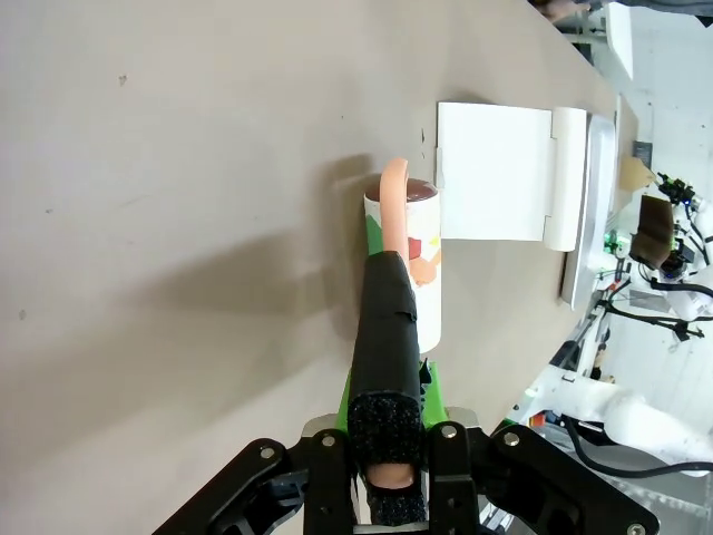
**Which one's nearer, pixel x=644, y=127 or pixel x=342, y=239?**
Pixel x=342, y=239.

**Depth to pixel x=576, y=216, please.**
27.2 centimetres.

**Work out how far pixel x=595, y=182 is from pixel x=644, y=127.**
332.1 centimetres.

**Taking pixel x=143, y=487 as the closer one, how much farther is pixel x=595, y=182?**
59.5 centimetres.

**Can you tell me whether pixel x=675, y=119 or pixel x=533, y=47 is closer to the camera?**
Pixel x=533, y=47.

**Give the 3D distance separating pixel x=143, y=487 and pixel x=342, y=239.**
17.5 centimetres.

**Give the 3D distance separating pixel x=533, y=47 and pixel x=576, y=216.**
24.1 centimetres.

